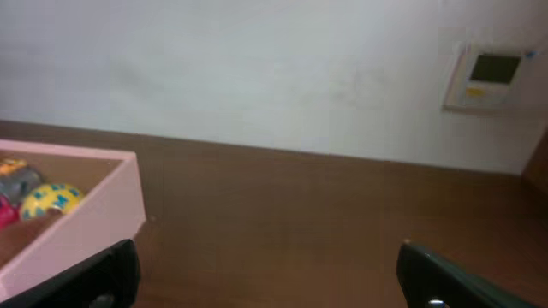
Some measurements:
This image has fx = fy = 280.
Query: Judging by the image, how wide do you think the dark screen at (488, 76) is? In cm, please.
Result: 5.1
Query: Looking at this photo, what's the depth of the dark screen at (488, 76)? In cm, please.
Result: 53.2
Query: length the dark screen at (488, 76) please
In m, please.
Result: 0.078
